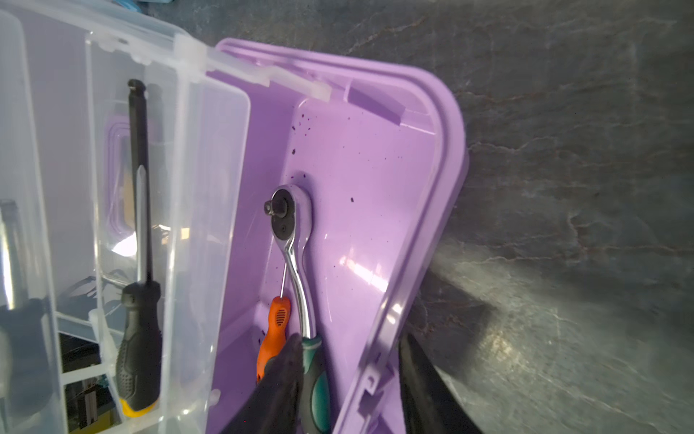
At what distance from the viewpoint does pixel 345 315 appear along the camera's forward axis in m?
0.17

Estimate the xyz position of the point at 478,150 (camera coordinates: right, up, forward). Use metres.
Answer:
(0.069, 0.030, 0.129)

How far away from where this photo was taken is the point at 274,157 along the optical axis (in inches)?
7.20

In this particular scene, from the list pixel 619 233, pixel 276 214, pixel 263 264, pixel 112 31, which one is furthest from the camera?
pixel 263 264

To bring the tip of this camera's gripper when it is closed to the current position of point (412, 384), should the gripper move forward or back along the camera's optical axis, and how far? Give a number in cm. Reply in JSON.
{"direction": "back", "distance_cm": 1.8}

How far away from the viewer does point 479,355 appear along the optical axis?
0.454ft

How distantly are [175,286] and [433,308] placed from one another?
0.449 ft

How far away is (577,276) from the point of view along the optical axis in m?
0.11

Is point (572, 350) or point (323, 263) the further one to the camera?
point (323, 263)

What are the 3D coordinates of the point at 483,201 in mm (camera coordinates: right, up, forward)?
(72, 5, 130)

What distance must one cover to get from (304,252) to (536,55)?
6.79 inches

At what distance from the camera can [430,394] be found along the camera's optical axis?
6.8 centimetres

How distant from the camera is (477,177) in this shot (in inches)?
5.12

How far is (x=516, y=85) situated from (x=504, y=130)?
20mm

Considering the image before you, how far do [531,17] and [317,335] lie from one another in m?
0.22

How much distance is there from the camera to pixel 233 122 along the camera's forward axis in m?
0.09

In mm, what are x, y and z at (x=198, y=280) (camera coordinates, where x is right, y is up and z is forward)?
(-66, -28, 107)

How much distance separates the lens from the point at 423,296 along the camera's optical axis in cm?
15.3

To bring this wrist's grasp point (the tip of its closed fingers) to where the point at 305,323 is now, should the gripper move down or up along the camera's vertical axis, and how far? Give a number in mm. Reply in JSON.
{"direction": "down", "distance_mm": 26}

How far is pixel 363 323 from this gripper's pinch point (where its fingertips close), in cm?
7.5

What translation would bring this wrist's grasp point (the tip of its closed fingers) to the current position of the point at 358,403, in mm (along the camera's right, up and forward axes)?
(4, -26, 10)

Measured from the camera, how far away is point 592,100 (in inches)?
4.06

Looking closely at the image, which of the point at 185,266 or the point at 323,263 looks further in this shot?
the point at 323,263

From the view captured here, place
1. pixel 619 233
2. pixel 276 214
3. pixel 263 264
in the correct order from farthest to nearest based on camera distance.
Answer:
pixel 263 264 > pixel 276 214 > pixel 619 233

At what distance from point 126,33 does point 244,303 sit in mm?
187
